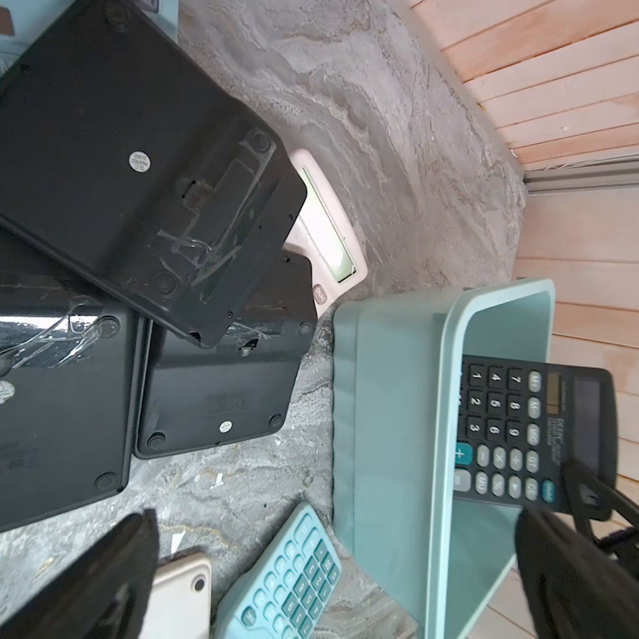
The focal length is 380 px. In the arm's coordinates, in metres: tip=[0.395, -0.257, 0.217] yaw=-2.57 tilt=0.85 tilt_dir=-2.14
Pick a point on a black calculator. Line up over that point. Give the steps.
Black calculator: at (535, 411)
Where the gripper would land: (120, 372)
Offset right in the picture: about 0.282 m
Offset up in the picture: about -0.070 m
Picture right, in the arm's axes = (cos(yaw), sin(yaw)) = (cos(-2.57), sin(-2.57)) = (-0.841, -0.541)
Picture up, in the arm's axes = (-sin(yaw), cos(yaw)) = (0.541, -0.841)
Move = offset right * picture right + offset up * picture up = 0.282 * (-0.841, -0.541) + (-0.070) * (0.541, -0.841) = (-0.275, -0.094) m
Target = tip + move = (0.395, -0.257) + (-0.275, -0.094) = (0.120, -0.351) m
Distance to move = sqrt((-0.275)^2 + (-0.094)^2) = 0.291 m
Already lined up (within 0.02 m)? 0.291 >= 0.02, so no
